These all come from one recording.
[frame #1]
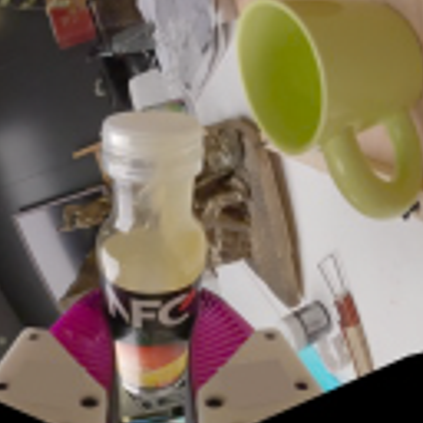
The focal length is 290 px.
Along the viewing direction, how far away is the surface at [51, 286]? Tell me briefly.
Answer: The depth is 234 cm.
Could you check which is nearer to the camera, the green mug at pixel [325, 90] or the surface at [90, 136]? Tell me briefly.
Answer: Going with the green mug at pixel [325, 90].
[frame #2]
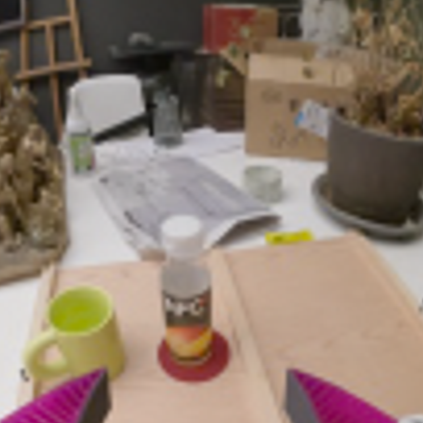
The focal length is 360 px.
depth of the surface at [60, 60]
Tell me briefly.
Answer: 214 cm.
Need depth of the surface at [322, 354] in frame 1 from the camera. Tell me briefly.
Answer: 36 cm or so.
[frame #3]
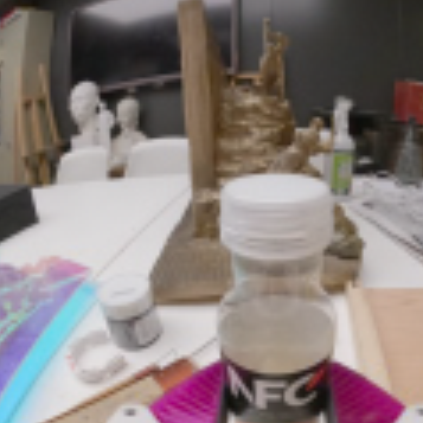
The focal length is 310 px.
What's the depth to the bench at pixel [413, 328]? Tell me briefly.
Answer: The depth is 26 cm.
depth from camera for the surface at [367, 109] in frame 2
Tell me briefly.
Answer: Maybe 63 cm.
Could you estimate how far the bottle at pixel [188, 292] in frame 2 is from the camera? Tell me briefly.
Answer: That's 36 cm.
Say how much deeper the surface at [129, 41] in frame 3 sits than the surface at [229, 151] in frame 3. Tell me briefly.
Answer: The surface at [129, 41] in frame 3 is 167 cm farther back.
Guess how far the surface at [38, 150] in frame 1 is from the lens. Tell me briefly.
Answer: I'd estimate 204 cm.
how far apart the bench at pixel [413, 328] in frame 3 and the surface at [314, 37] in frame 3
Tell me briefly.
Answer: 230 cm or so.
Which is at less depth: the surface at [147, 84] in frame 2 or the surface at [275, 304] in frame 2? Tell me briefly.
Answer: The surface at [275, 304] in frame 2, it seems.
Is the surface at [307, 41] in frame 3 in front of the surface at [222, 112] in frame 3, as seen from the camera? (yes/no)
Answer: No
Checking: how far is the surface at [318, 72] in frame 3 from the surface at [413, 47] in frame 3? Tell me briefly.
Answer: About 85 cm.
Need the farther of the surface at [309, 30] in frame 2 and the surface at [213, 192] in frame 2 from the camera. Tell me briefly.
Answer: That's the surface at [309, 30] in frame 2.
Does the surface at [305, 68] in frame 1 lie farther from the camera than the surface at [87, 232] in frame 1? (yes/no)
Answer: No
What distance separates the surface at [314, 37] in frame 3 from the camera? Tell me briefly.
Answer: It's roughly 198 cm from the lens.
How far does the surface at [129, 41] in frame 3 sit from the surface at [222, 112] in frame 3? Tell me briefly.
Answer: 215 cm or so.
